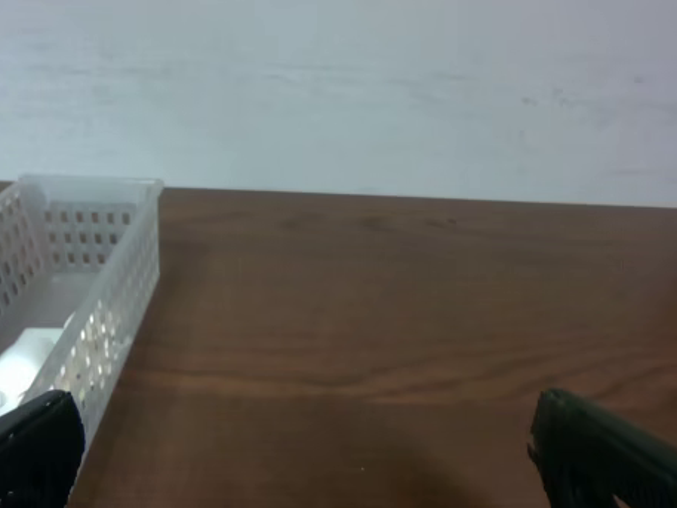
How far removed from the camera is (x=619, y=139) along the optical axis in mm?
618

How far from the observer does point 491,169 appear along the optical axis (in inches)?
24.63

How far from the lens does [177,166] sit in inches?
23.15

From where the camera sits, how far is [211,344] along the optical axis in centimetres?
36.3

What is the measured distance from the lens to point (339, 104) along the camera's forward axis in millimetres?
565

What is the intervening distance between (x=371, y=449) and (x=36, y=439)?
248 millimetres

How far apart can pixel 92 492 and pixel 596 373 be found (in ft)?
1.158

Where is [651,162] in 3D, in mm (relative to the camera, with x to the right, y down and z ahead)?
(392, -116, 637)

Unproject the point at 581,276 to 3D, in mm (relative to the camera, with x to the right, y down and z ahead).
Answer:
(242, 22, 502)

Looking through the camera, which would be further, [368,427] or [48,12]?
[48,12]

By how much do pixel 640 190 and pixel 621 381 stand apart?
1.254 ft

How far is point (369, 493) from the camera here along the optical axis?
0.889 ft

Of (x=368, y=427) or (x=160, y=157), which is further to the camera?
(x=160, y=157)

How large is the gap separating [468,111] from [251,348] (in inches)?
15.50

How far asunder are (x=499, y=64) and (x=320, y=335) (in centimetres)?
38.3

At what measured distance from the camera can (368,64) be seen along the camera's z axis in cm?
54.4

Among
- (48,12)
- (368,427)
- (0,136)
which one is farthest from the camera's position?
(0,136)

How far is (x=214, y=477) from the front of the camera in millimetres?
268

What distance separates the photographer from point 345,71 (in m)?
0.546

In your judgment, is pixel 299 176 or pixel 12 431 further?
pixel 299 176

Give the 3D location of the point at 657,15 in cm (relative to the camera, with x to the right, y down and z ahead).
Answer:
(34.3, -25.9, 54.6)

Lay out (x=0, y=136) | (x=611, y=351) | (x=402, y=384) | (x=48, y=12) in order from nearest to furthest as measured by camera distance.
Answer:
(x=402, y=384) < (x=611, y=351) < (x=48, y=12) < (x=0, y=136)

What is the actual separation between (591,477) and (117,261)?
0.281 m
